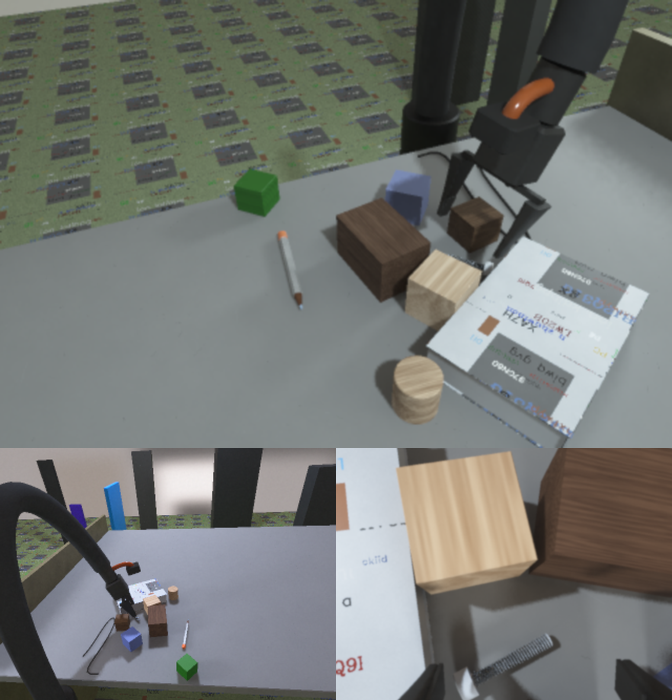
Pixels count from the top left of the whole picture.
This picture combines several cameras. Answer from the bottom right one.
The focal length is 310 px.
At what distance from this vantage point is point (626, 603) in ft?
0.605

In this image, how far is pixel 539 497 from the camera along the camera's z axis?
18.4cm

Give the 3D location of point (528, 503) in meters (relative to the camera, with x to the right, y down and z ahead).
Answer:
(0.015, -0.043, 0.187)

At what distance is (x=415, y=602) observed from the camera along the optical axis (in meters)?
0.136

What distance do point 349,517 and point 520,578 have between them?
9.3cm

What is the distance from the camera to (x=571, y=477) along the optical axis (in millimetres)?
131

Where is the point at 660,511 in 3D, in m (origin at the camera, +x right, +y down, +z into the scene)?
(0.068, -0.028, 0.134)

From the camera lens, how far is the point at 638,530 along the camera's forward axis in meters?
0.131

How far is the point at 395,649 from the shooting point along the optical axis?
13.3 cm

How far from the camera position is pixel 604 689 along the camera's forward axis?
17.5 cm

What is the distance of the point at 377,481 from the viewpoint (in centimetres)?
14.2

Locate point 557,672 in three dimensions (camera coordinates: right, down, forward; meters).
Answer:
(0.030, 0.054, 0.174)

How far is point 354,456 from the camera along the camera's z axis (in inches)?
5.62
